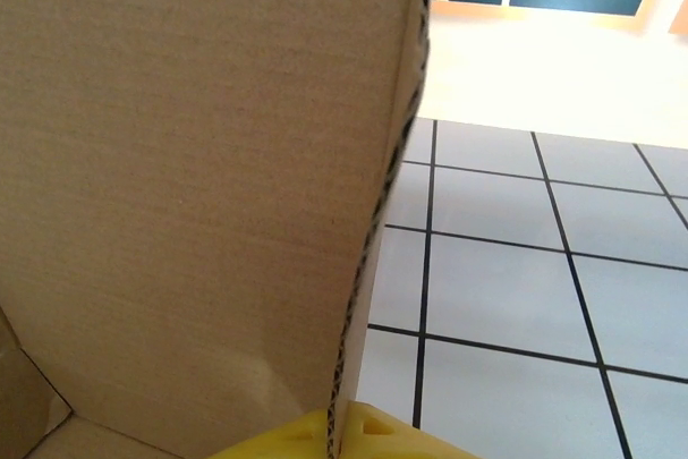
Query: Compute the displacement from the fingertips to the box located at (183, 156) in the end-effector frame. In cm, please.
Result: Go 3.2 cm to the left, 5.1 cm up and 2.8 cm forward.
